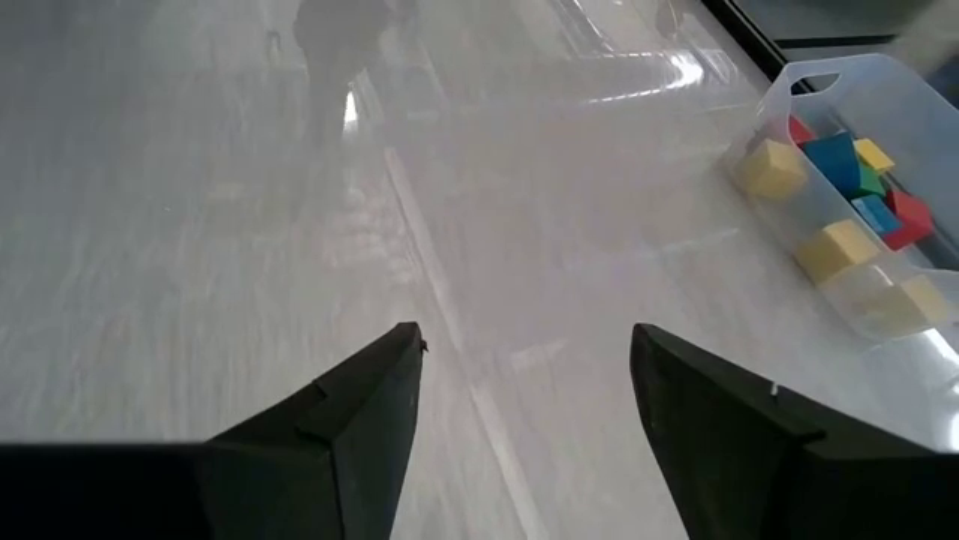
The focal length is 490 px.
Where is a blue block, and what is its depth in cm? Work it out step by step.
Pixel: (830, 152)
Opposite edges: (823, 139), (859, 182)
Size in pixels = √((859 - 823)² + (182 - 139)²) = 56 px
Real size ≈ 4.1 cm
Depth = focal length × real size / size in pixels = 490 × 4.1 / 56 = 35.9 cm
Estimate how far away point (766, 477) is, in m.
0.064
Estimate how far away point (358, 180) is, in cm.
30.9
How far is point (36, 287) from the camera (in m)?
0.234
